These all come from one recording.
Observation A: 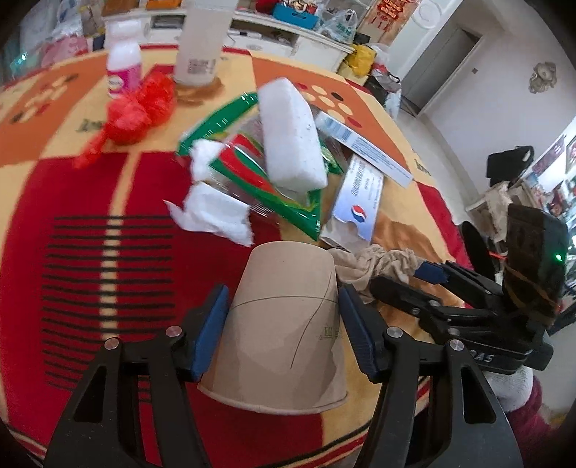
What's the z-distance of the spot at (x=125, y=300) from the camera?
Roughly 113 mm.

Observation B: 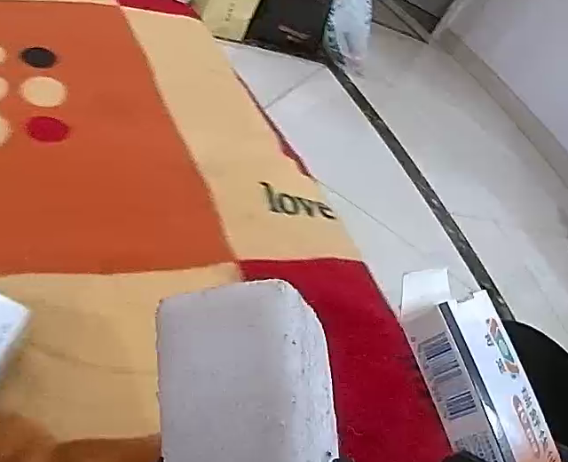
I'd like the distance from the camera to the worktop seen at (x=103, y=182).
Roughly 293 mm.

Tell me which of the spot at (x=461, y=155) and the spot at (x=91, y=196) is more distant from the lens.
The spot at (x=461, y=155).

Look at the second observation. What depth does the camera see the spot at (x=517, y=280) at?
Roughly 1580 mm.

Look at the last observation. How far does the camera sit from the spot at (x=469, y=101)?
Roughly 2605 mm.

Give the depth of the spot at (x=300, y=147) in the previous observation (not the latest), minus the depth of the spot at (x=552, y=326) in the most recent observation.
-1357 mm.

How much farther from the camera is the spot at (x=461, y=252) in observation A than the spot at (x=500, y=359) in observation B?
92 mm.

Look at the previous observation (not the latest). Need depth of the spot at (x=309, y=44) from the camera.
Roughly 1175 mm.

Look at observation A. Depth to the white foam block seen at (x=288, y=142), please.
Roughly 148 mm.

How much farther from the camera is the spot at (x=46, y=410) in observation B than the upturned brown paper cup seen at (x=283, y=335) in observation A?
100 mm.

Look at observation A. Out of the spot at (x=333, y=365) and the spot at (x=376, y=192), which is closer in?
The spot at (x=333, y=365).

